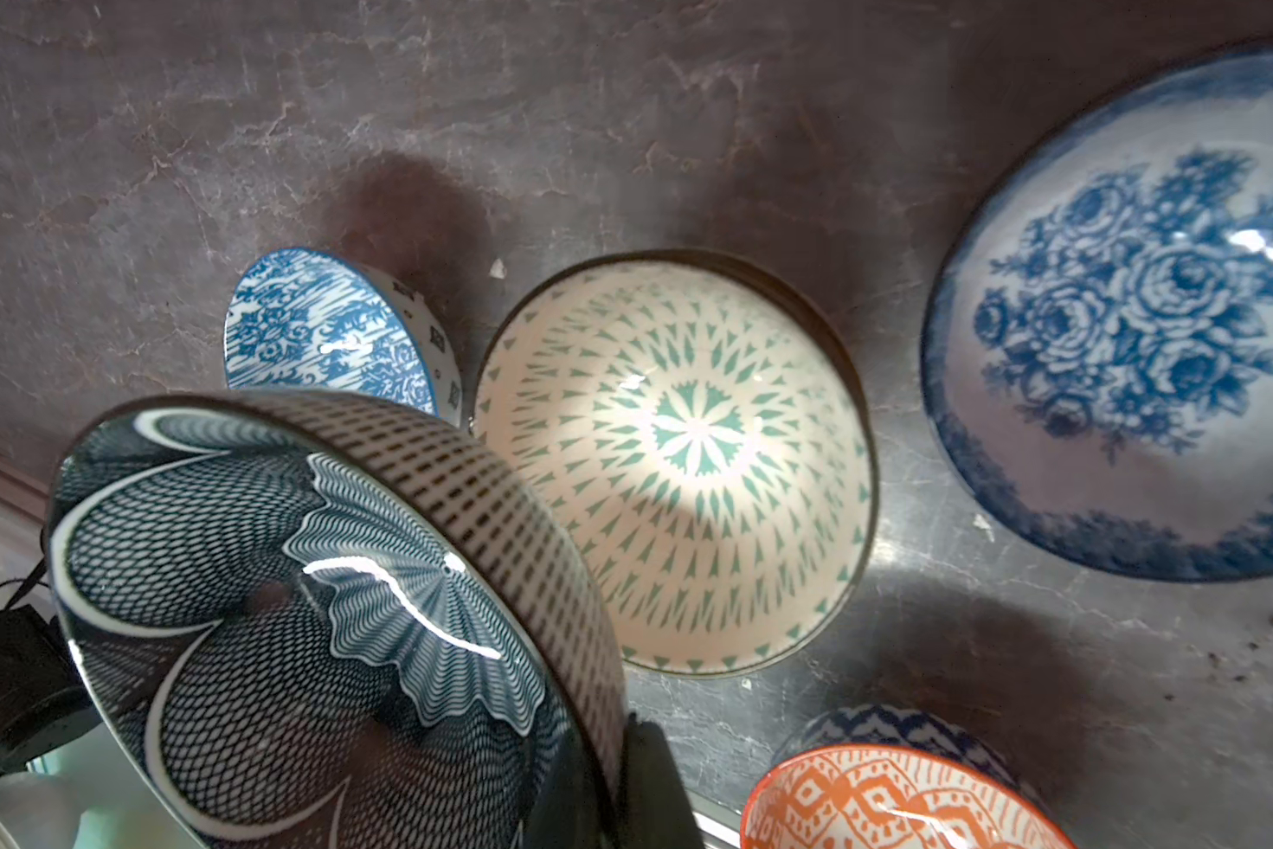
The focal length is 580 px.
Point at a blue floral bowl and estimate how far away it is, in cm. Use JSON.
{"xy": [1183, 342], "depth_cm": 17.4}
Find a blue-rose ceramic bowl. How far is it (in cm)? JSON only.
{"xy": [324, 324], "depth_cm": 28.5}
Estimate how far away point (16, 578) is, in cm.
54.6
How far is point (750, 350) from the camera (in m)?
0.185
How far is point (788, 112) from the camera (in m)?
0.203
